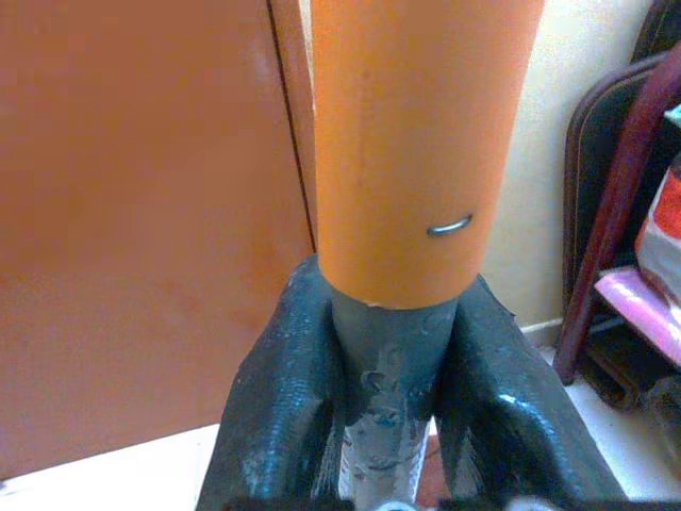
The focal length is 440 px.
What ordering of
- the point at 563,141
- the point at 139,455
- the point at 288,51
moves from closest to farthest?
the point at 288,51, the point at 563,141, the point at 139,455

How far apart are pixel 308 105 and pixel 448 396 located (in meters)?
0.603

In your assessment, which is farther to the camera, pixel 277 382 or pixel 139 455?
pixel 139 455

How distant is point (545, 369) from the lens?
0.064 m

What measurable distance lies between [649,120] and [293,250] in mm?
584

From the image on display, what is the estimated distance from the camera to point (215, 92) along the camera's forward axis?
0.585 m

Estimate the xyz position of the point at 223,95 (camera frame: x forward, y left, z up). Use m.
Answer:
(0.591, 0.167, 0.220)

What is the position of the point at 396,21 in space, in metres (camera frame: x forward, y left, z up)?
(0.048, -0.006, 0.026)

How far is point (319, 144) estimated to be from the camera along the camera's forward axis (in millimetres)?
59

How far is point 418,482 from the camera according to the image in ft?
0.343

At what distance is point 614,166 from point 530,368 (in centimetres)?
77.5

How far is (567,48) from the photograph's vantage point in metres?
0.666

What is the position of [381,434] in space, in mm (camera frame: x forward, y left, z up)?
(81, -7, -33)

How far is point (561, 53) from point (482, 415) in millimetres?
763

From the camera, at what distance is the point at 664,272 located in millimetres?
678

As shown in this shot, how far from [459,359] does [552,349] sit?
3.416 ft

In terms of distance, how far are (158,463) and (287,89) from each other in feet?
2.573

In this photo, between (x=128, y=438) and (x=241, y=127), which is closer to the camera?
(x=241, y=127)

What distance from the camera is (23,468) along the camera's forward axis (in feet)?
2.950

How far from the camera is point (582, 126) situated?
0.705 meters

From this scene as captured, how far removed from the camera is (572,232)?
821mm

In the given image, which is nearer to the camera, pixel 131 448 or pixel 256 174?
pixel 256 174

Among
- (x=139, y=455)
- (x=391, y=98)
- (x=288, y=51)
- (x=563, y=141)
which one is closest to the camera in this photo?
(x=391, y=98)
